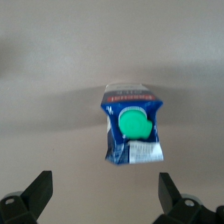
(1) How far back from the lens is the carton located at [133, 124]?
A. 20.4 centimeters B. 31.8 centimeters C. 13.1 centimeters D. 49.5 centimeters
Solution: A.
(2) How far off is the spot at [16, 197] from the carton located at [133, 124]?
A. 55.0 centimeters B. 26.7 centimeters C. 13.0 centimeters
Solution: C.
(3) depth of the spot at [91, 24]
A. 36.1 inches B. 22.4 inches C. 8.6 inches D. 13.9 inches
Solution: D.
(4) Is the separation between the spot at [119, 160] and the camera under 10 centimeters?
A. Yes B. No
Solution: B.
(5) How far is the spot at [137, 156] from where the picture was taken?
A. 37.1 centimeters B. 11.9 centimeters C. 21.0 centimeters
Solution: C.
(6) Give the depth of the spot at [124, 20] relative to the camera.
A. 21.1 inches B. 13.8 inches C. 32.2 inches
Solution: B.
